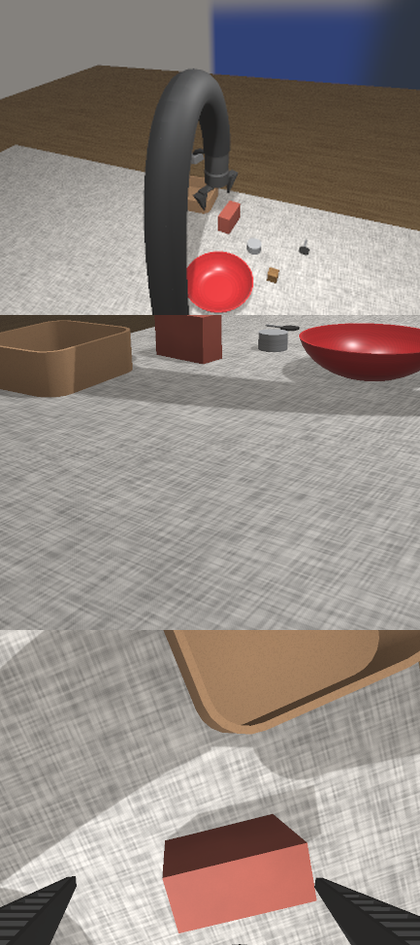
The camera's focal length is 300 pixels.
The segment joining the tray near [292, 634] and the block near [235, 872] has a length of 0.153 meters.
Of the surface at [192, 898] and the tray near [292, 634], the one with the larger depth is the tray near [292, 634].
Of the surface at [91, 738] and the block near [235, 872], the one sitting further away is the surface at [91, 738].
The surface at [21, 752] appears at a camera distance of 0.193 meters.
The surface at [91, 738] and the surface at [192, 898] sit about 0.125 meters from each other.
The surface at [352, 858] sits 0.239 meters from the camera.
